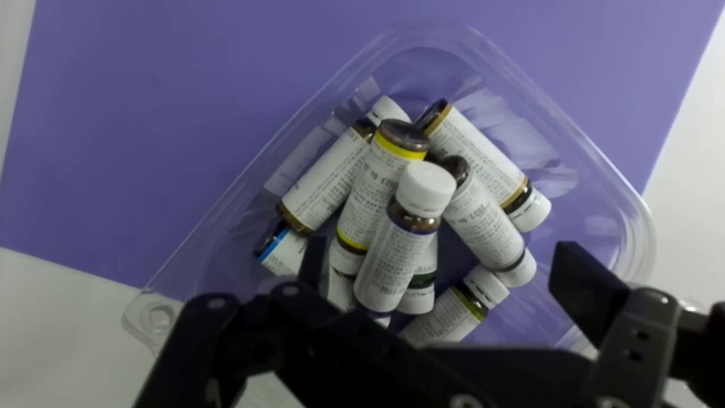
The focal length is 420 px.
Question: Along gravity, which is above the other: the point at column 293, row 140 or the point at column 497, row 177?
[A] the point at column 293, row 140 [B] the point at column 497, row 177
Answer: B

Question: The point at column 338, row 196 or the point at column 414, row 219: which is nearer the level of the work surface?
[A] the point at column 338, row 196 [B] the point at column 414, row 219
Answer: A

